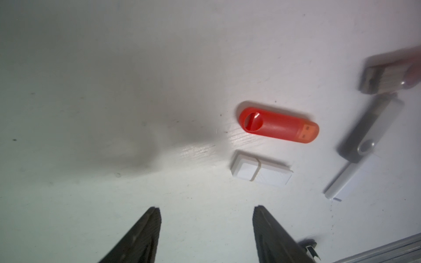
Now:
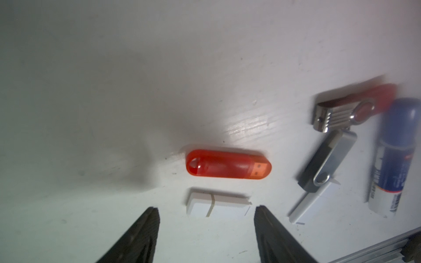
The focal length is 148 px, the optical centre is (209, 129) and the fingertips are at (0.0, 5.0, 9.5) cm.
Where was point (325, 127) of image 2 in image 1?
[375, 90]
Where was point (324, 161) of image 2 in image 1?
[370, 129]
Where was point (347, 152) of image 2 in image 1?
[393, 121]
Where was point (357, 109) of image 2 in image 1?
[410, 72]
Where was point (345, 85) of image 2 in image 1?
[396, 50]
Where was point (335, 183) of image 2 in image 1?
[376, 156]
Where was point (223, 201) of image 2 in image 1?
[268, 165]
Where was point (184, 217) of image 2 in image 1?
[226, 182]
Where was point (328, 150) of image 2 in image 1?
[374, 118]
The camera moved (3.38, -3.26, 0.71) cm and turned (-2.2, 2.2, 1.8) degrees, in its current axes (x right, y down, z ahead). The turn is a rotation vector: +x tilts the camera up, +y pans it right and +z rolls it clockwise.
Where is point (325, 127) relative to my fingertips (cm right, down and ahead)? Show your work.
Match in image 1: (375, 90)
Lens distortion: small
Corrected for the turn = (375, 90) rotated by (2.2, -2.2, -1.8) degrees = (363, 81)
Parallax in y = 81 − 127 = -46 px
Pixels from centre = 81 − 129 = -48 px
Depth = (focal length × move down − pixels from centre × move ahead) ÷ parallax = (148 × (-3.26) − (-48) × 0.71) ÷ (-46) = (-482.48 − (-34.08)) ÷ (-46) = -448.4 ÷ (-46) = 9.7 cm
Right of the camera = (x − centre x) × depth ÷ focal length = (325 − 209) × 9.7 ÷ 148 = 7.6 cm
Down from the camera = (y − centre y) × depth ÷ focal length = (127 − 129) × 9.7 ÷ 148 = -0.1 cm
From the fingertips = (right, down, depth) − fingertips = (7.6, -0.1, 9.7) − (0.0, 5.0, 9.5) = (7.6, -5.1, 0.2) cm
Between the fingers? no
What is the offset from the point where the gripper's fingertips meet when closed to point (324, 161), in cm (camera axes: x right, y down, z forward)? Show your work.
Match in image 1: (370, 129)
Lens distortion: small
Corrected for the turn = (370, 129) rotated by (2.2, -2.2, -1.8) degrees = (358, 119)
Parallax in y = 119 − 161 = -42 px
Pixels from centre = 119 − 129 = -10 px
Depth = (focal length × move down − pixels from centre × move ahead) ÷ parallax = (148 × (-3.26) − (-10) × 0.71) ÷ (-42) = (-482.48 − (-7.1)) ÷ (-42) = -475.38 ÷ (-42) = 11.3 cm
Right of the camera = (x − centre x) × depth ÷ focal length = (324 − 209) × 11.3 ÷ 148 = 8.8 cm
Down from the camera = (y − centre y) × depth ÷ focal length = (161 − 129) × 11.3 ÷ 148 = 2.4 cm
From the fingertips = (right, down, depth) − fingertips = (8.8, 2.4, 11.3) − (0.0, 5.0, 9.5) = (8.8, -2.6, 1.8) cm
Between the fingers? no
